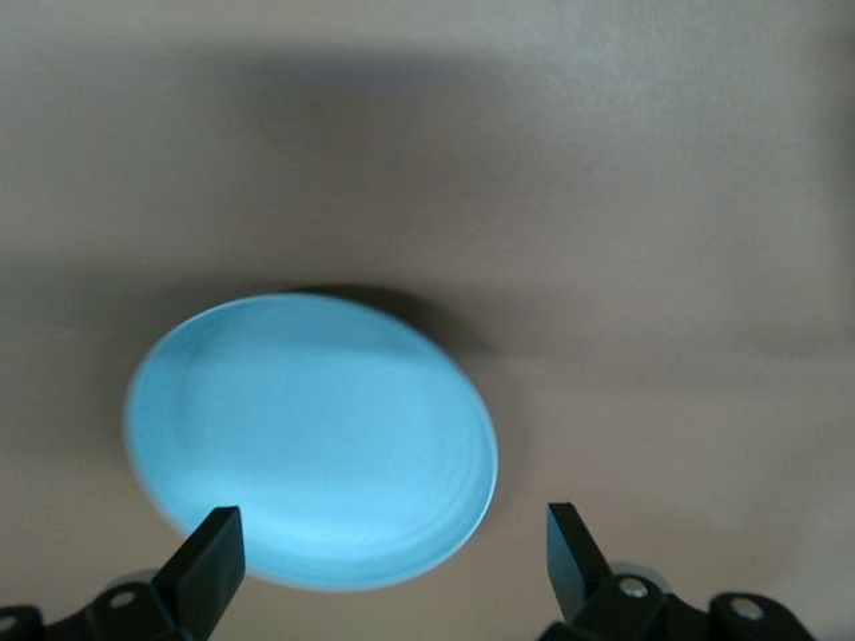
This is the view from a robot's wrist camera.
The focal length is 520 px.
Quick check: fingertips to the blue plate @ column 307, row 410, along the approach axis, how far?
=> The forward offset of the blue plate @ column 307, row 410 from the gripper's fingertips along the gripper's pointing direction is 5.2 inches.
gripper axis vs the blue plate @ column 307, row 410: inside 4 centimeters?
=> Nope.
